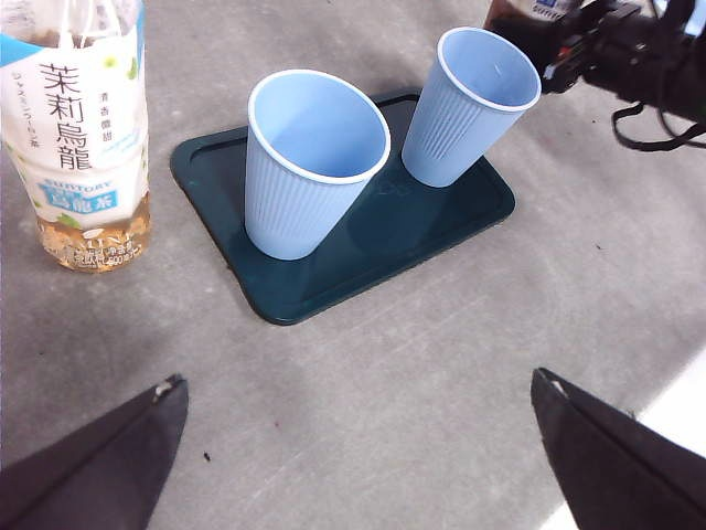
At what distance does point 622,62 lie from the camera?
0.41m

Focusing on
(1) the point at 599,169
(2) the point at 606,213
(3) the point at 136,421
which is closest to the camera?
(3) the point at 136,421

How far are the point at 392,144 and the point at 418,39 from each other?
0.17 metres

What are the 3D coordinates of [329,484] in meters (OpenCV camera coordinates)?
(-0.019, 0.131, 0.301)

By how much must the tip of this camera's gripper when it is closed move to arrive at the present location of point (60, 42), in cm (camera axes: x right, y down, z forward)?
(-11.1, -11.1, 6.1)

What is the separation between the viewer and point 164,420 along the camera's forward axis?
109 mm

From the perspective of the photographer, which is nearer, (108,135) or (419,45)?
(108,135)

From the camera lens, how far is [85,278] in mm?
312

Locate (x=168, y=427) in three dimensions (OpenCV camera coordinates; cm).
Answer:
(-4.3, 3.6, 11.1)

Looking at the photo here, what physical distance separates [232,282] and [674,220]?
0.48 meters

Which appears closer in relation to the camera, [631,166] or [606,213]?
[606,213]

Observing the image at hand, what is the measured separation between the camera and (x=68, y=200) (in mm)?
250

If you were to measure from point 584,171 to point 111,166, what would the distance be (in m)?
0.47

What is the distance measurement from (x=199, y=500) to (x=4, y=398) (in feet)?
0.39

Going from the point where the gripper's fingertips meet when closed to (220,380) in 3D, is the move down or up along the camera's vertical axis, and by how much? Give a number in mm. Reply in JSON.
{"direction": "down", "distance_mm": 41}

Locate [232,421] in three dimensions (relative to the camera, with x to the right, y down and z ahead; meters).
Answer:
(-0.077, 0.093, 0.300)

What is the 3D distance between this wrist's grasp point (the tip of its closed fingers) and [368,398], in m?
0.22

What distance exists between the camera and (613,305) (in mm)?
454

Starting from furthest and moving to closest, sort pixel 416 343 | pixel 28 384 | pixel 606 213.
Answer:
pixel 606 213
pixel 416 343
pixel 28 384

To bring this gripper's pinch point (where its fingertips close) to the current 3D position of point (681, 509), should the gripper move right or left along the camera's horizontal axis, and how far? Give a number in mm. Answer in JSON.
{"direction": "right", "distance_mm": 45}

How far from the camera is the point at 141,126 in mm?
242

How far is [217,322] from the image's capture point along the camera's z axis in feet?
1.07

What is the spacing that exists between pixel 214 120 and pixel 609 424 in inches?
15.05

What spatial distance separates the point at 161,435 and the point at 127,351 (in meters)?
0.21

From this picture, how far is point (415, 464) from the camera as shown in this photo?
0.32 meters

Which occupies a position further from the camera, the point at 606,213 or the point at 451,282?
the point at 606,213

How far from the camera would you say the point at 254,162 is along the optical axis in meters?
0.28
